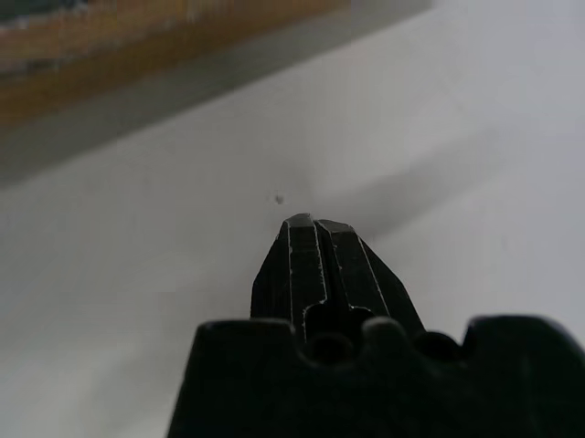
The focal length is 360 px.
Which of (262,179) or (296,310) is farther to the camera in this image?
(262,179)

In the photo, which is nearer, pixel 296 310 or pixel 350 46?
pixel 296 310

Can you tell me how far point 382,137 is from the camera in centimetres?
12.6

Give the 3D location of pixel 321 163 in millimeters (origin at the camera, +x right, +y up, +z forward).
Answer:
(11, 18, 118)

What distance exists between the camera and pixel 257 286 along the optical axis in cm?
7.8

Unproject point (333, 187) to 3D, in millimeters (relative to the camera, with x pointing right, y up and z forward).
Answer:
(15, 10, 117)

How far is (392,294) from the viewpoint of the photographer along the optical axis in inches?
2.69

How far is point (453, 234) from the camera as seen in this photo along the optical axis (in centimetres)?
12.7

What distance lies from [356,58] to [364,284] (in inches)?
3.58

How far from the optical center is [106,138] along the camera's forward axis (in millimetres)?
105

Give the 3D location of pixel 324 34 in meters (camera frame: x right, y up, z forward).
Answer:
(0.013, 0.065, 0.125)

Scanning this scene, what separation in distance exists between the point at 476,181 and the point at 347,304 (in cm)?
9.6

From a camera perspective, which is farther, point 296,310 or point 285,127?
point 285,127

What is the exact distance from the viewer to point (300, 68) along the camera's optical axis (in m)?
0.122

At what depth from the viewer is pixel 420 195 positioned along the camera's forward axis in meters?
0.124

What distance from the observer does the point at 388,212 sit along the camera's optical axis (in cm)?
12.0

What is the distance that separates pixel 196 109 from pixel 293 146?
3.3 centimetres

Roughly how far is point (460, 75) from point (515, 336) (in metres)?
0.116

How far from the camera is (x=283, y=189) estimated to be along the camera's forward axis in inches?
4.66

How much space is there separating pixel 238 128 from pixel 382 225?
0.057 m
